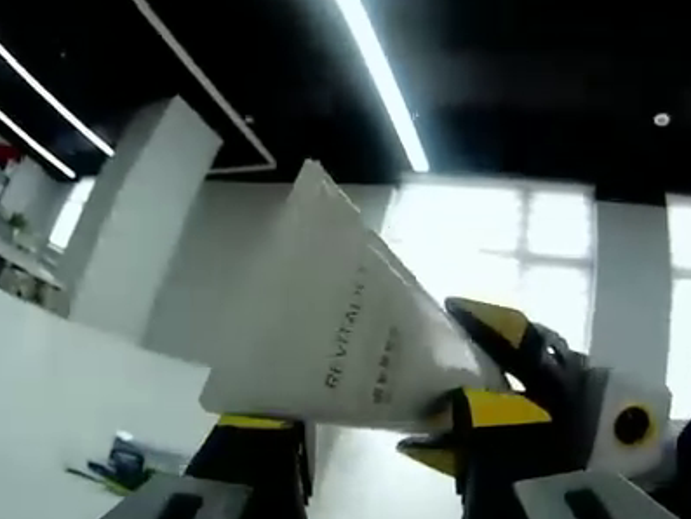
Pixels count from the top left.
[request] Tell me the distance from the viewpoint to the spot at pixel <79, 345>.
A: 0.15 m
B: 0.70 m
C: 0.32 m
D: 1.51 m
[reply] B
[request] What distance is there between the spot at pixel <644, 387> and the spot at pixel <599, 403>?
A: 0.03 m
B: 0.02 m
C: 0.05 m
[reply] A
[request] Give me the range from the camera to the spot at pixel <630, 263>.
A: 2.12 m
B: 0.61 m
C: 1.14 m
[reply] A
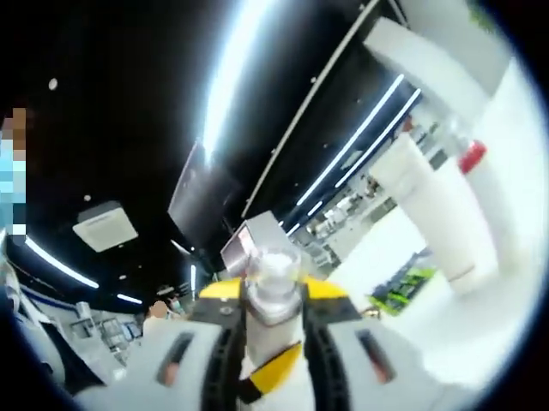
[request] Tell me the distance from the viewpoint to the spot at pixel <385, 133>.
A: 4.44 m
B: 2.55 m
[reply] A
[request] What distance is there between the spot at pixel <245, 103> and the spot at pixel <168, 74>?
A: 1.18 m
B: 0.29 m
C: 2.36 m
D: 0.59 m
[reply] A
[request] Give me the range from the camera to the spot at pixel <190, 167>.
A: 1.52 m
B: 0.85 m
[reply] B
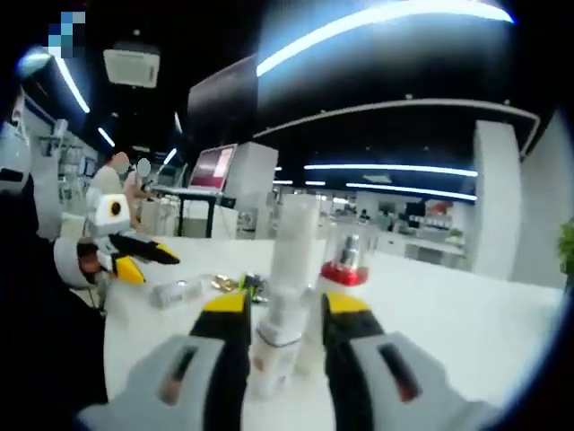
[request] Tell me the distance from the viewpoint to the spot at pixel <391, 86>.
A: 1.00 m
B: 1.87 m
[reply] B
[request] What distance is there between the spot at pixel <266, 117> and the spot at pixel <391, 86>?
A: 4.61 m
B: 2.57 m
C: 1.43 m
[reply] B
[request] Give me the range from the camera to the spot at pixel <266, 117>.
A: 2.36 m
B: 3.60 m
[reply] B
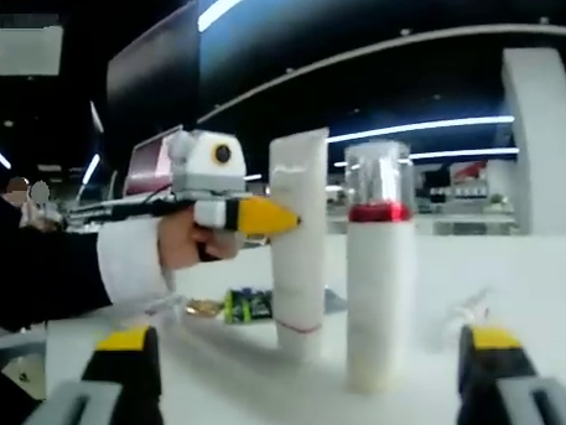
[request] Tell me the distance from the viewpoint to the spot at pixel <208, 161>.
A: 0.72 m
B: 0.17 m
C: 0.28 m
D: 0.45 m
[reply] C
[request] What distance is there between the spot at pixel <328, 281> and the spot at pixel <208, 161>?
A: 0.11 m
B: 0.18 m
C: 0.31 m
D: 0.06 m
[reply] C
[request] Give me the range from the camera to the spot at pixel <221, 400>.
A: 0.07 m
B: 0.03 m
C: 0.15 m
[reply] C
